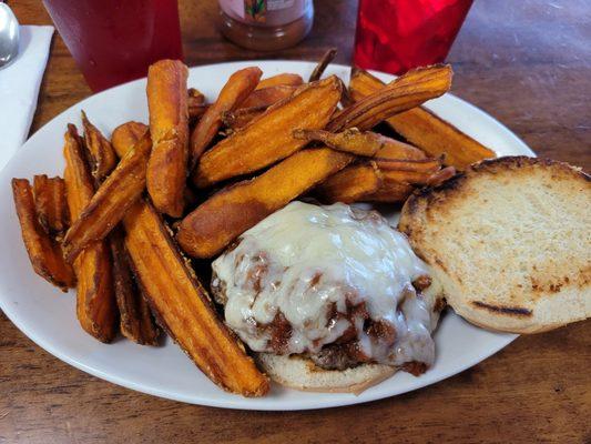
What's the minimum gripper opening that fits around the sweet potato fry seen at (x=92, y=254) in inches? 0.7
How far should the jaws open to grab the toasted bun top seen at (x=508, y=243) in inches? 3.9
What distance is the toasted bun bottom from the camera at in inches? 13.7
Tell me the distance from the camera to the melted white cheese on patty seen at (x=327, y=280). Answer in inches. 13.3
